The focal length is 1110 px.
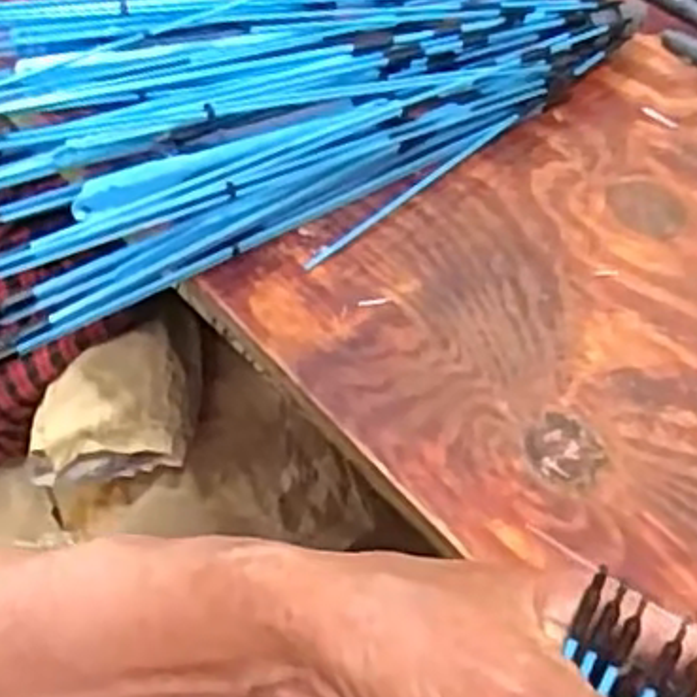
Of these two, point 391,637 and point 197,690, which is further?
point 197,690

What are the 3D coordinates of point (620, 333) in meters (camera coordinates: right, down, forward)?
(0.110, -0.007, 0.460)

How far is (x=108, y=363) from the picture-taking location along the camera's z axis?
0.772 m

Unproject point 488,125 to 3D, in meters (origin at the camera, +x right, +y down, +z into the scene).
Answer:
(0.067, -0.108, 0.533)

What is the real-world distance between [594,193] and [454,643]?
28.3 cm

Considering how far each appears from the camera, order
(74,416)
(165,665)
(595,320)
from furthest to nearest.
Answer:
(74,416), (595,320), (165,665)

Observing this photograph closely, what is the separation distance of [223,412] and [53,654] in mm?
495

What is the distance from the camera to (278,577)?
0.313m

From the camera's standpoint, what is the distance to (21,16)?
52.8cm

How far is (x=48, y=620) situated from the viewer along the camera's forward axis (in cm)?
32.6

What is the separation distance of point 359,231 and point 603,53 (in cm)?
16.7

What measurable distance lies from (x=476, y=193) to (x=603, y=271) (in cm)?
7.0

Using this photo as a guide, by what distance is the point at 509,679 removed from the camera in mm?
278

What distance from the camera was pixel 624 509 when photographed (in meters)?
0.408

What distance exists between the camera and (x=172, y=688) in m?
0.326

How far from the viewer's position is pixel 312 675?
30.9 cm

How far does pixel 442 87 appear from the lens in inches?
19.97

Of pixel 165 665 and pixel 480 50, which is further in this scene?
pixel 480 50

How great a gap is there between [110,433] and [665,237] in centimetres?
39.0

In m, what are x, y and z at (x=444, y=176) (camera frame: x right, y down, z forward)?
(0.045, -0.081, 0.520)

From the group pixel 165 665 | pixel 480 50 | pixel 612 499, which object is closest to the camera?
pixel 165 665

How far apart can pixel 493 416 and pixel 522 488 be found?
33 millimetres

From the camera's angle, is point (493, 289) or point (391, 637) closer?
point (391, 637)
